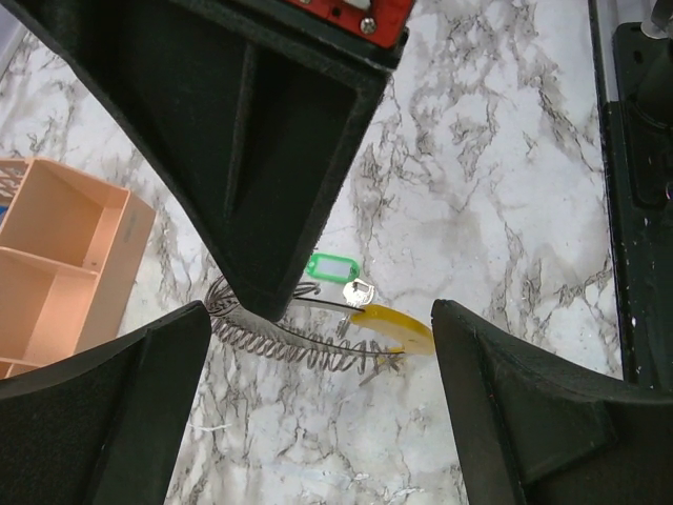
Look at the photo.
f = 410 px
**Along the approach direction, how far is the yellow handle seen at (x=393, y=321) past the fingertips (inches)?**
Projected onto the approach axis, the distance from the fingertips to the yellow handle seen at (x=393, y=321) comes to 0.6 inches.

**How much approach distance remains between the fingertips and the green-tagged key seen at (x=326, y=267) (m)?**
The approach-axis offset between the TCP and the green-tagged key seen at (x=326, y=267) is 0.143 metres.

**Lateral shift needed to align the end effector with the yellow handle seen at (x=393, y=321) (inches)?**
Compared with the fingertips, the yellow handle seen at (x=393, y=321) sits off to the side by 1.2 inches right.

